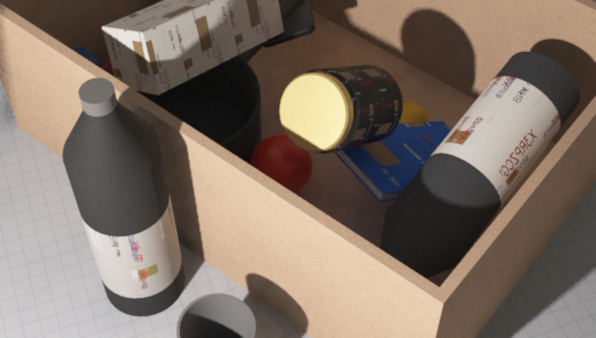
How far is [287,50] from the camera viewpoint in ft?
4.135

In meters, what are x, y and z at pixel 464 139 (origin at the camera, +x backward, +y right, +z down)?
(-0.958, 0.168, -0.029)

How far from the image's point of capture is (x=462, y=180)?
36.71 inches

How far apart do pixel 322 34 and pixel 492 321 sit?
465mm

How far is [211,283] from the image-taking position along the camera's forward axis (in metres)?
1.048

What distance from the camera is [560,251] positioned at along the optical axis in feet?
3.514

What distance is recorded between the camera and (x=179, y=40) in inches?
39.90

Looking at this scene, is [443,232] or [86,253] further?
[86,253]

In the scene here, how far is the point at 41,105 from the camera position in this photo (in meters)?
1.085

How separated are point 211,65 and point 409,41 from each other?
0.291 meters

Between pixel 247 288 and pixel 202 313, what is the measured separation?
107mm

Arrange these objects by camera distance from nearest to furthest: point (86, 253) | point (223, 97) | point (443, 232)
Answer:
point (443, 232) → point (86, 253) → point (223, 97)

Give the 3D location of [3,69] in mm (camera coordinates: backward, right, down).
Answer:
(-1088, -336, -114)

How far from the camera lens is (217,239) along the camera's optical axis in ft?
3.291

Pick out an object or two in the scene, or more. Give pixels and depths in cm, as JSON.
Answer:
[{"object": "bottle", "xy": [478, 164], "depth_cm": 94.1}, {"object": "box", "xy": [185, 39], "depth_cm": 102.0}]

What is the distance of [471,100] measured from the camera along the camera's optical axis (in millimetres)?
1205

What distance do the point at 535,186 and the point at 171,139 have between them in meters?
0.342

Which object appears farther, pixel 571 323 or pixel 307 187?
pixel 307 187
